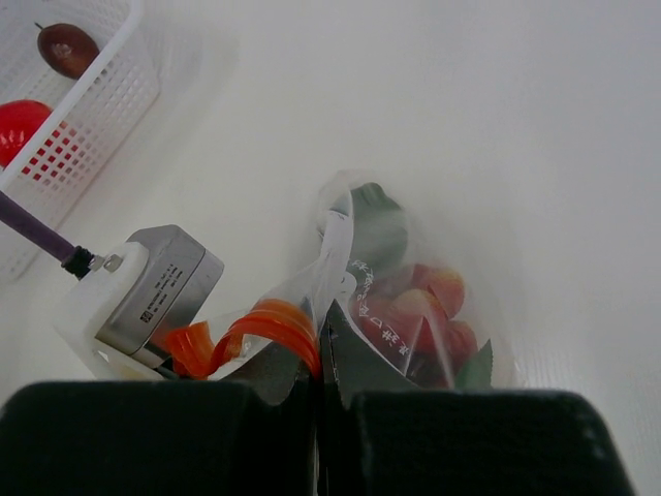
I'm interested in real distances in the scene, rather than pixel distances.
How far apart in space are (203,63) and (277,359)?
0.485m

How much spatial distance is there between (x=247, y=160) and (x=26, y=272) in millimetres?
267

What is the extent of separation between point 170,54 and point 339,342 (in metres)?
0.519

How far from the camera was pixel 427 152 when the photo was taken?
386 millimetres

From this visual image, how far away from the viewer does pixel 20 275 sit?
429 mm

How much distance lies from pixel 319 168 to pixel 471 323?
0.203 metres

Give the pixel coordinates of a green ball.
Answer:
(377, 231)

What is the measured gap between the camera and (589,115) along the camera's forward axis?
1.204ft

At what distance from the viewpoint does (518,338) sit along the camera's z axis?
0.317 meters

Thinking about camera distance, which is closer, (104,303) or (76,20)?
(104,303)

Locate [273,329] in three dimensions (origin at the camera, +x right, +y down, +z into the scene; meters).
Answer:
(-0.015, 0.021, 0.107)

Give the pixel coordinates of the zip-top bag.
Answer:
[413,269]

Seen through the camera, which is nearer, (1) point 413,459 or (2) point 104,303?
(1) point 413,459

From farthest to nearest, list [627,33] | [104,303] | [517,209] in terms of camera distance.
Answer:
1. [627,33]
2. [517,209]
3. [104,303]

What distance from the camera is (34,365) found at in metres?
0.391

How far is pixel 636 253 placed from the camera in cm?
32.1

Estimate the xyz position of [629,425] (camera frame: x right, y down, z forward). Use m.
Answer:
(0.213, 0.124, 0.285)

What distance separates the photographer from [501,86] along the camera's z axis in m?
0.394

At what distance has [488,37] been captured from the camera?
416 mm
